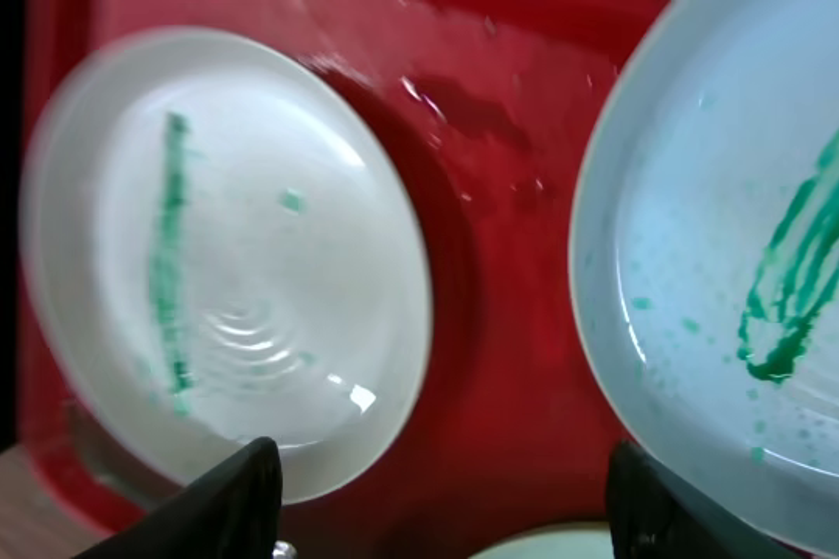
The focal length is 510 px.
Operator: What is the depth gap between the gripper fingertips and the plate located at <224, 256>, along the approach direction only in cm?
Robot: The fingertips would draw level with the plate located at <224, 256> after a forward move of 11.9 centimetres.
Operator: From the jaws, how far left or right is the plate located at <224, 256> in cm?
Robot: The lateral move that lines the hand up with the plate located at <224, 256> is 9.0 centimetres to the left.
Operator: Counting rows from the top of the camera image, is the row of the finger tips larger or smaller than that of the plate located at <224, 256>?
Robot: The row number is larger for the finger tips.
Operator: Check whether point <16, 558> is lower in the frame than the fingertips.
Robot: Yes.
